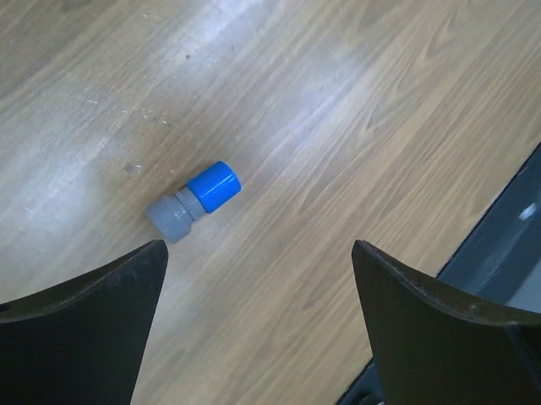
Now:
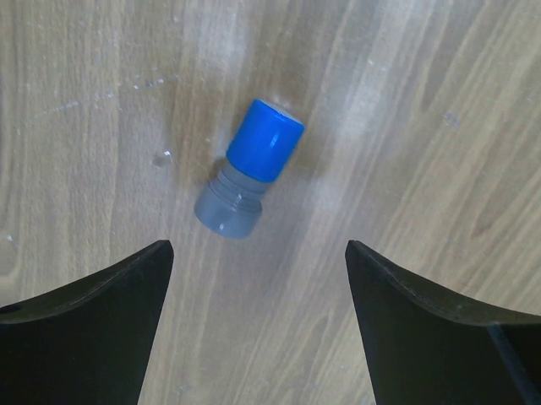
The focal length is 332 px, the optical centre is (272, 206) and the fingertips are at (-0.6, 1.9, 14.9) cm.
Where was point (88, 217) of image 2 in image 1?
[36, 183]
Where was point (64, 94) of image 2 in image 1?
[92, 93]
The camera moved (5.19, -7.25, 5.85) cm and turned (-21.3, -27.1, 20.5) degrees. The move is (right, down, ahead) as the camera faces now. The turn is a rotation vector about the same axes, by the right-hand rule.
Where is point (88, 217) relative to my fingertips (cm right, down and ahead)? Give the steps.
In image 1: (36, 183)
Lens distortion: small
With the camera's turn undone = (36, 183) rotated by (21.3, 27.1, -20.5) degrees = (201, 118)
Parallax in x = 201 − 88 = 113 px
Pixels from centre = 201 − 272 = -71 px
Depth = (focal length × move right − pixels from centre × move ahead) ÷ parallax = (332 × 5.19 − (-71) × 5.85) ÷ 113 = (1723.08 − (-415.35)) ÷ 113 = 2138.43 ÷ 113 = 18.9 cm
Right of the camera = (x − centre x) × depth ÷ focal length = (88 − 272) × 18.9 ÷ 332 = -10.5 cm
Down from the camera = (y − centre y) × depth ÷ focal length = (217 − 206) × 18.9 ÷ 332 = 0.6 cm
Offset = (right, down, depth) − fingertips = (-10.5, 0.6, 18.9) − (-0.6, 1.9, 14.9) = (-9.9, -1.3, 4.0) cm
Between the fingers? no
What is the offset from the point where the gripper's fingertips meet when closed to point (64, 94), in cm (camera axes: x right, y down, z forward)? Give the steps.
In image 1: (92, 93)
Lens distortion: small
With the camera's turn undone = (92, 93) rotated by (21.3, 27.1, -20.5) degrees = (200, 13)
Parallax in x = 200 − 64 = 136 px
Pixels from centre = 200 − 272 = -72 px
Depth = (focal length × move right − pixels from centre × move ahead) ÷ parallax = (332 × 5.19 − (-72) × 5.85) ÷ 136 = (1723.08 − (-421.2)) ÷ 136 = 2144.28 ÷ 136 = 15.8 cm
Right of the camera ≈ -10.1 cm
Down from the camera ≈ -5.4 cm
Offset = (right, down, depth) − fingertips = (-10.1, -5.4, 15.8) − (-0.6, 1.9, 14.9) = (-9.5, -7.3, 0.9) cm
Between the fingers? no
